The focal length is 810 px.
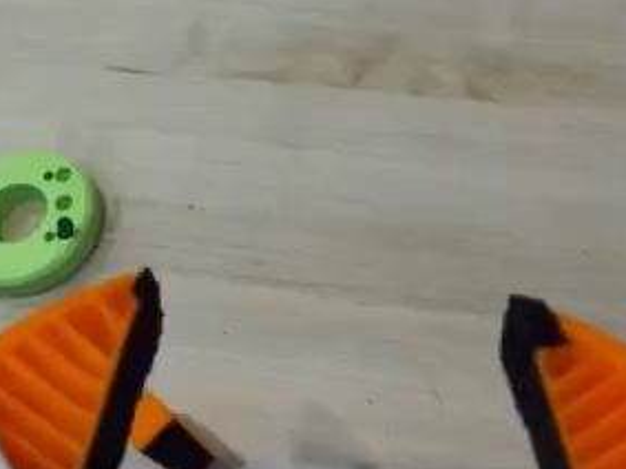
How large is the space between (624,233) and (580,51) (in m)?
0.12

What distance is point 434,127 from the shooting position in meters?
0.48

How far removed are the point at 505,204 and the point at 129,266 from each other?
0.701 feet

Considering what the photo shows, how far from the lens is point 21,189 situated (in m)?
0.47

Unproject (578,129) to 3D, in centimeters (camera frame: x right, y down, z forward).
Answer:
(15.3, -6.0, 46.6)

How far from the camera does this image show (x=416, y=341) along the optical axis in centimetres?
41.9

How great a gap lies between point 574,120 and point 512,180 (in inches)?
2.13

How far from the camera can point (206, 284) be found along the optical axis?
44.8cm

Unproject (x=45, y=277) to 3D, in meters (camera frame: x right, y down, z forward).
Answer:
(-0.147, 0.024, 0.445)

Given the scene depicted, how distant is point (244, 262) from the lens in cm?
45.2

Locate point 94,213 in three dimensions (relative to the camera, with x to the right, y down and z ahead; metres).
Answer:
(-0.124, -0.012, 0.461)

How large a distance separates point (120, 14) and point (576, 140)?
306mm

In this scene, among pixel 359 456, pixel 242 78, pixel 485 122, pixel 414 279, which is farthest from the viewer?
pixel 242 78

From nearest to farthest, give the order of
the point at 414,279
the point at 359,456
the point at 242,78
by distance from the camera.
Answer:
the point at 359,456
the point at 414,279
the point at 242,78

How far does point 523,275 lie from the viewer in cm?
42.9

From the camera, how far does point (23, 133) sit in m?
0.51

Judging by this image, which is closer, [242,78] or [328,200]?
[328,200]

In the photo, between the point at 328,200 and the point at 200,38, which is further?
the point at 200,38

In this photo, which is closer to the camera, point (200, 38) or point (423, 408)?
point (423, 408)

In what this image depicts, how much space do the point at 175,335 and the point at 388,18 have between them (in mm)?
242

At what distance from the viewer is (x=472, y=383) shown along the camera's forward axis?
406mm

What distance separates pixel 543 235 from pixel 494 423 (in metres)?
0.11

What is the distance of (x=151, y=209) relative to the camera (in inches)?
18.67
